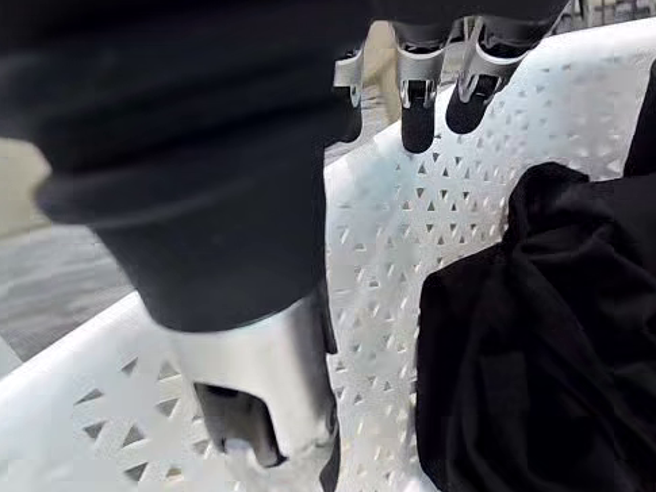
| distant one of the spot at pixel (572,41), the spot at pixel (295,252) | The spot at pixel (572,41). |
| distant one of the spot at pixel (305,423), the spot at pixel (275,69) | The spot at pixel (305,423). |
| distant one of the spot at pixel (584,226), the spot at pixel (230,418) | The spot at pixel (584,226). |
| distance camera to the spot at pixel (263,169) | 54 mm. |
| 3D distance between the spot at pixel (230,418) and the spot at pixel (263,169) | 44 mm. |
